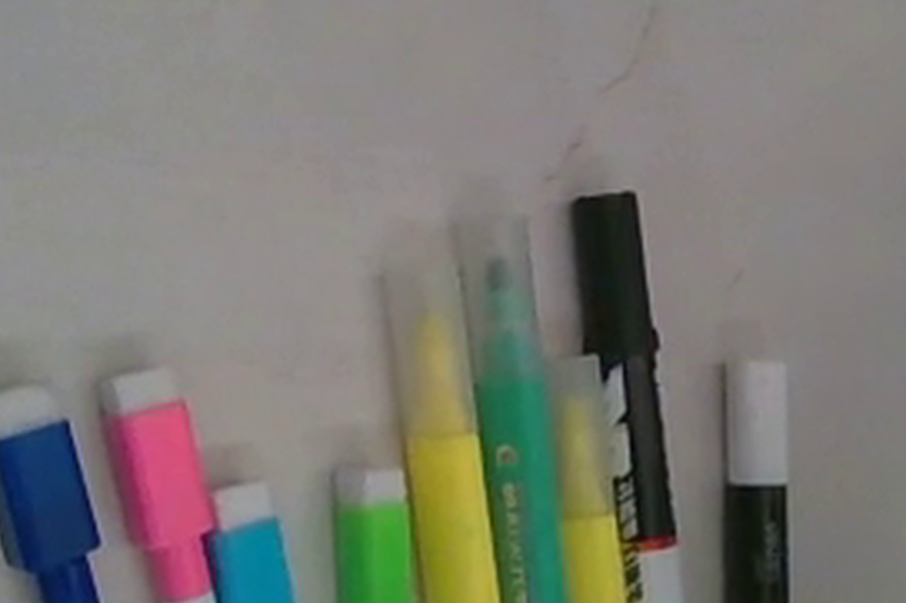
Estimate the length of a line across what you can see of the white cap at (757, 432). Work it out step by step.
Actual size ≈ 3.1 cm
Opposite edges: (757, 361), (757, 484)
Size in pixels = 484 - 361 = 123 px
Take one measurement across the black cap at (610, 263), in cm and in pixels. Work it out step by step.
Actual size ≈ 3.7 cm
Opposite edges: (602, 194), (622, 356)
Size in pixels = sqrt((622 - 602)^2 + (356 - 194)^2) = 163 px
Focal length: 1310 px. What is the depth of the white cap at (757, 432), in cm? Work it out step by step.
Distance = focal length * actual size / size in pixels = 1310 * 3.1 / 123 = 33.0 cm
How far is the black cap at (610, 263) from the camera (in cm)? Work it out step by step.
Distance = focal length * actual size / size in pixels = 1310 * 3.7 / 163 = 29.7 cm
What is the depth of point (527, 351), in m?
0.283
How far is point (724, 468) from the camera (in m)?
0.332
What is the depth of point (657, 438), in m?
0.301
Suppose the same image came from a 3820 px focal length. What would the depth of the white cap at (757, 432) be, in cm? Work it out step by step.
Distance = focal length * actual size / size in pixels = 3820 * 3.1 / 123 = 96.3 cm
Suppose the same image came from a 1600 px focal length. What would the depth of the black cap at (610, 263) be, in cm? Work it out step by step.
Distance = focal length * actual size / size in pixels = 1600 * 3.7 / 163 = 36.3 cm
